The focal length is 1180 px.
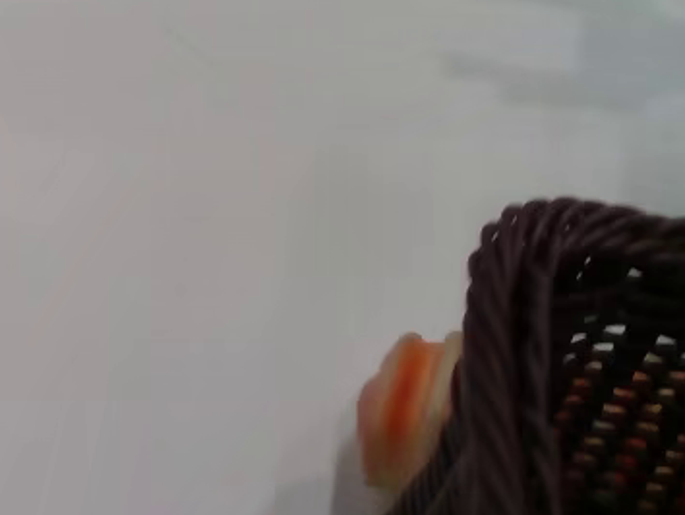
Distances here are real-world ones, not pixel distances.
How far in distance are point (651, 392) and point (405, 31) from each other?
0.872 ft

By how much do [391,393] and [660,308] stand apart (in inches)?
3.28

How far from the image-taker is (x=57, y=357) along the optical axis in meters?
0.416

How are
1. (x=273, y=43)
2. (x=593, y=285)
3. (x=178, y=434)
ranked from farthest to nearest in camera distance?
(x=273, y=43), (x=178, y=434), (x=593, y=285)

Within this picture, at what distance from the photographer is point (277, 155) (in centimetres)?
48.7

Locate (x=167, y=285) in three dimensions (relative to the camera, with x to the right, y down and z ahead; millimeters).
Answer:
(-66, 11, 439)

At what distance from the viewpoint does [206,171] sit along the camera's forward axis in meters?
0.481

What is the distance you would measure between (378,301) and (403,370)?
8.0cm

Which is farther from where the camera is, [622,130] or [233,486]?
[622,130]

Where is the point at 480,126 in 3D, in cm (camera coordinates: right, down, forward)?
(5.8, -5.5, 49.9)

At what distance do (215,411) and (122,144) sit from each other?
14.7cm

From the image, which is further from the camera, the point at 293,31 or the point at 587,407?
the point at 293,31

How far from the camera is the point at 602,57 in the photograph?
531mm

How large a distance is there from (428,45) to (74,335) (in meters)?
0.218

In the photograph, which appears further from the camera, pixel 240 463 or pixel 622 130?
pixel 622 130

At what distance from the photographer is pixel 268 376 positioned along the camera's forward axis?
1.344 feet

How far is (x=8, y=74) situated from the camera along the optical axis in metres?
0.527

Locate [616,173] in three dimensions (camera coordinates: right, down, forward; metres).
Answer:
(0.108, -0.034, 0.479)

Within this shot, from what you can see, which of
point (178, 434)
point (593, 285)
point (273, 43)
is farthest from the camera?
point (273, 43)

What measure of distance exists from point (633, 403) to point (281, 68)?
0.257 metres

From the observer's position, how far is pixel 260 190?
0.474 metres

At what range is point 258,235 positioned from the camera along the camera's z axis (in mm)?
457

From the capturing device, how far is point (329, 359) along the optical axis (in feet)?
1.361
